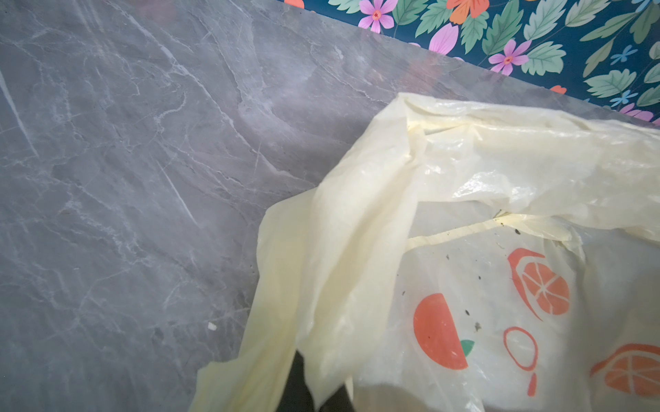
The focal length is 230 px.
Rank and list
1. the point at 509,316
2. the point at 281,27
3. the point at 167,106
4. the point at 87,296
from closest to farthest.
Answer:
the point at 87,296, the point at 509,316, the point at 167,106, the point at 281,27

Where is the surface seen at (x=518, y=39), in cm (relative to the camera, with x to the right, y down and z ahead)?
(32.7, -25.4, 37.6)

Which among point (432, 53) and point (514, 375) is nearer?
point (514, 375)

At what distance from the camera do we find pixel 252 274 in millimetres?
171

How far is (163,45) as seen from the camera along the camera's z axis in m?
0.251

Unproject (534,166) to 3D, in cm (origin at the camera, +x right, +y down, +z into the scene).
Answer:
(15.4, -2.7, 16.4)

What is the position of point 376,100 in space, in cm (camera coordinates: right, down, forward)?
(7.2, -12.4, 28.8)

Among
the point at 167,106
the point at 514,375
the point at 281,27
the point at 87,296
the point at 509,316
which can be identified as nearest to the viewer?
the point at 87,296

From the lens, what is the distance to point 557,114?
138 mm

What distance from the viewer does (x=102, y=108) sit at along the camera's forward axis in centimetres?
20.3

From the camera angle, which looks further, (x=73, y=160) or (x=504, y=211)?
(x=504, y=211)

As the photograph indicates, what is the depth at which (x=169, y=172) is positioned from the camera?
0.190 meters

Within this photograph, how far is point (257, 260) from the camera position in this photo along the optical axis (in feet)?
0.571

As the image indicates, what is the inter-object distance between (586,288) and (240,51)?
42.5 centimetres

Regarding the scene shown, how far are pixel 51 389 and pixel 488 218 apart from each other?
0.341m

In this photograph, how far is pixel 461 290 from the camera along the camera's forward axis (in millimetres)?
196

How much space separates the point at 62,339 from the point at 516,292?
1.098 feet

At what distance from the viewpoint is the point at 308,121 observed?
0.810 ft

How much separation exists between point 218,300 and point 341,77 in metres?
0.272

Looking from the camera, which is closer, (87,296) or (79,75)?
(87,296)

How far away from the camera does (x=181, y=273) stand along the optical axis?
161 mm

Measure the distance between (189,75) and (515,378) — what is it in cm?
38.2

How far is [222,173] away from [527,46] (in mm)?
516
